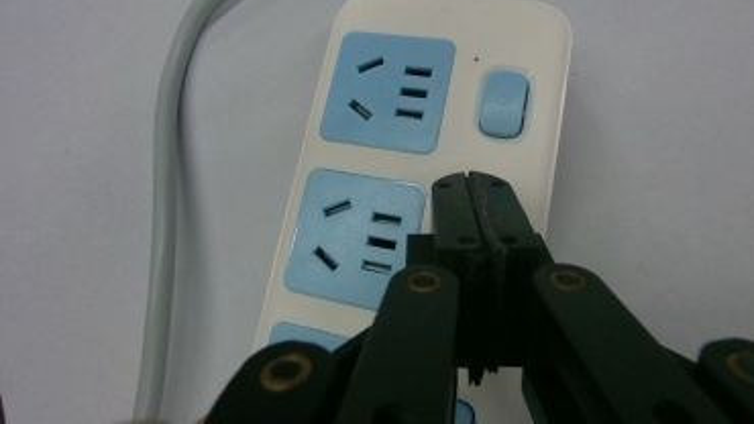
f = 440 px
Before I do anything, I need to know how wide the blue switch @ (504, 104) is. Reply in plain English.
Just about 1.2 centimetres.
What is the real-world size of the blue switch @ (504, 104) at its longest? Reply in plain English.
1.9 centimetres end to end.
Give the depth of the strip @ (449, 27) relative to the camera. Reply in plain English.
About 12.5 centimetres from the camera.
